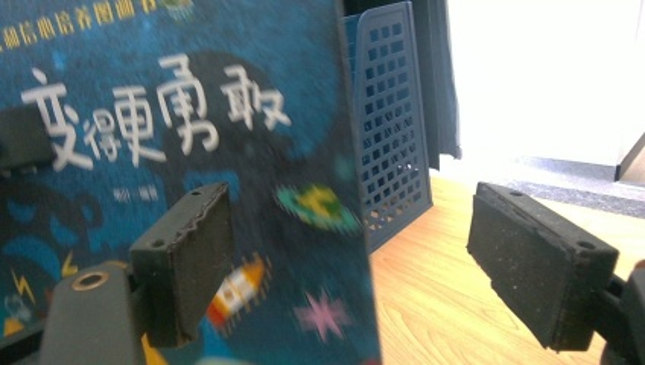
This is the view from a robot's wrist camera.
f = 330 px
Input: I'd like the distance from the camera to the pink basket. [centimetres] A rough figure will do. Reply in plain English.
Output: I don't see any pink basket in this image.
